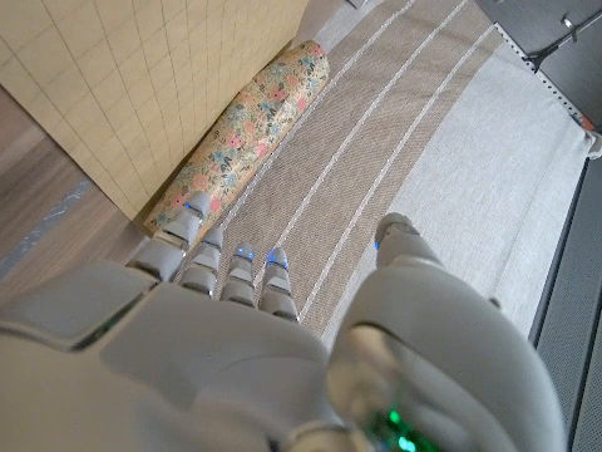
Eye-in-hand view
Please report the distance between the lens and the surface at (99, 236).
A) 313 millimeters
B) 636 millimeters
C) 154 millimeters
A) 313 millimeters

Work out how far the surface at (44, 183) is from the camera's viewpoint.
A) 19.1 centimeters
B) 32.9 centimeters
A) 19.1 centimeters

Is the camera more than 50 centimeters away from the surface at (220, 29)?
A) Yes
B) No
B) No

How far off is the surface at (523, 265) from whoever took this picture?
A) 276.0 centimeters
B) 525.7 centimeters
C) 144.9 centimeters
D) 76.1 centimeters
D) 76.1 centimeters

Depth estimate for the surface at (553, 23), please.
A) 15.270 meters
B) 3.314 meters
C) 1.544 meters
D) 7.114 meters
C) 1.544 meters

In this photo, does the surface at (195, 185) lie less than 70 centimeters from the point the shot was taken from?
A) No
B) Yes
B) Yes

